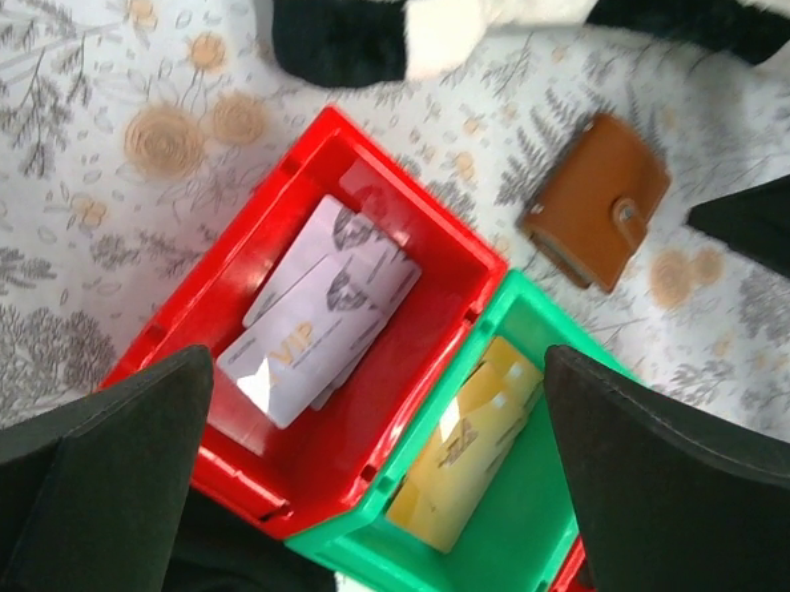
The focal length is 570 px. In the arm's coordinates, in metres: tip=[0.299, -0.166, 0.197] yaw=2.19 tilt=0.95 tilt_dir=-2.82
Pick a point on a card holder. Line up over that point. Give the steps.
Card holder: pixel (587, 218)
Spot straight below the gripper: (259, 318)
Error right in the picture ≈ 0.213 m
Error up in the picture ≈ 0.063 m
Picture right, in the arm's axes = (cos(yaw), sin(yaw)) = (cos(2.19), sin(2.19)) = (-0.580, 0.814)
Picture up, in the arm's axes = (-sin(yaw), cos(yaw)) = (-0.814, -0.580)
Move = error right × picture right + error up × picture up = 0.213 × (-0.580, 0.814) + 0.063 × (-0.814, -0.580) = (-0.175, 0.137) m
Target = tip + move = (0.299, -0.166) + (-0.175, 0.137) = (0.124, -0.029) m
Length of the move = √((-0.175)² + 0.137²) = 0.222 m
Lined up before the move (within 0.02 m)? 0.222 ≥ 0.02, so no
